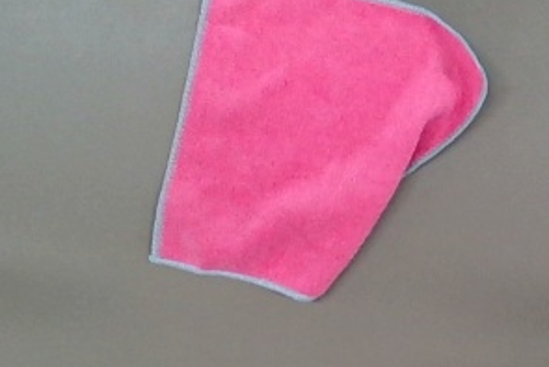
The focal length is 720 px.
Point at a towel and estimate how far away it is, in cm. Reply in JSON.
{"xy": [324, 88], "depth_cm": 54.7}
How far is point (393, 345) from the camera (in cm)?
57.4
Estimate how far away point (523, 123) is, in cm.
55.2
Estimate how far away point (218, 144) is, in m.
0.55
